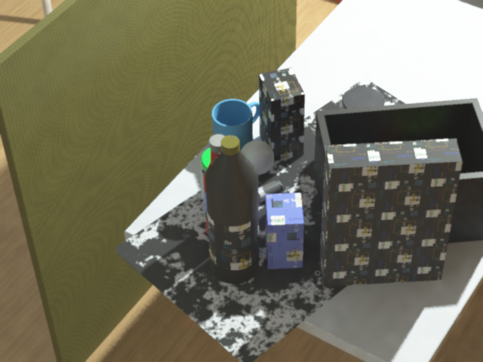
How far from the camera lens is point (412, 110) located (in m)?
2.014

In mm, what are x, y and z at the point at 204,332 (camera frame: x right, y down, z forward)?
(-93, 376, 2729)

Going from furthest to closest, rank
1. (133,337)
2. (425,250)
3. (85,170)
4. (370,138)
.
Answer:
(133,337) → (85,170) → (370,138) → (425,250)

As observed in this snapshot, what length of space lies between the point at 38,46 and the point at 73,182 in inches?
15.12

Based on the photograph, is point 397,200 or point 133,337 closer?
point 397,200

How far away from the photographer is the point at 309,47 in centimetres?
240.2

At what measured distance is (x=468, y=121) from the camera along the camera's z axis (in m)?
2.050

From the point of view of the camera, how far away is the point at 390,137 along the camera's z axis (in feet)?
6.756

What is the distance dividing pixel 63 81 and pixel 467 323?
48.11 inches

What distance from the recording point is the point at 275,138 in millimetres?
2113

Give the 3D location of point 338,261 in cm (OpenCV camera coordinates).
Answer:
(16.7, 13.9, 189.1)

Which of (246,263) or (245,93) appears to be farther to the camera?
(245,93)

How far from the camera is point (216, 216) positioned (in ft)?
6.005

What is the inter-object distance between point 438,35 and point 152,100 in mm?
651

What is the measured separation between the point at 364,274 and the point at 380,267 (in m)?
0.032

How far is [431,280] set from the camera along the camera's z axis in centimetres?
194.4

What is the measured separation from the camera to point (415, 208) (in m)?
1.804
